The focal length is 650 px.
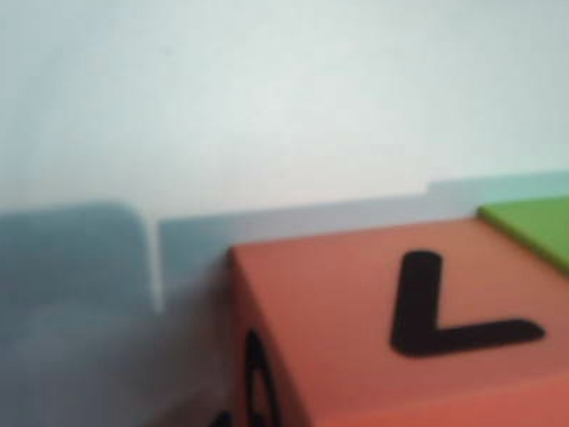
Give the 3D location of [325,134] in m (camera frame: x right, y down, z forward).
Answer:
(0.008, -0.014, 0.117)

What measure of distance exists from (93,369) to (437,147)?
0.250 ft

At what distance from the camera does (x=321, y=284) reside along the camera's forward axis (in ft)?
0.338

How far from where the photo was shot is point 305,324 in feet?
0.299

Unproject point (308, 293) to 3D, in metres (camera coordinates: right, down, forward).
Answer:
(0.004, 0.012, 0.100)

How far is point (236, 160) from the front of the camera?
11.4 centimetres

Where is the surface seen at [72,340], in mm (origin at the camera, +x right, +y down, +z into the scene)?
(-37, 22, 117)

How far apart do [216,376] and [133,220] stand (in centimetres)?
3.6

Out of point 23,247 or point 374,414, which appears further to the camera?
point 23,247

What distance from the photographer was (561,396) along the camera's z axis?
3.15 inches

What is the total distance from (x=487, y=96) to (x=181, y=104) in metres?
0.059

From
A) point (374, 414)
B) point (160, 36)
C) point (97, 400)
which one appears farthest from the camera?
point (97, 400)

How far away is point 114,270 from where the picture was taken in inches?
4.52

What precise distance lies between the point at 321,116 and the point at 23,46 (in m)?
0.050

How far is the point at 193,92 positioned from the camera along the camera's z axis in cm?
10.7

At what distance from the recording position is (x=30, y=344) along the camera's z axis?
11.5cm

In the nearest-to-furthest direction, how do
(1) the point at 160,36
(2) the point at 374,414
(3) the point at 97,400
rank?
(2) the point at 374,414, (1) the point at 160,36, (3) the point at 97,400

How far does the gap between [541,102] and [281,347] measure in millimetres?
77

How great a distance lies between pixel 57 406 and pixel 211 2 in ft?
0.252

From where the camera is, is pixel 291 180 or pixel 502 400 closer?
pixel 502 400

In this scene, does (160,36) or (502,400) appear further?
(160,36)

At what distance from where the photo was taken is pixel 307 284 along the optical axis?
10.3 cm

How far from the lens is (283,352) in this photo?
0.085 metres
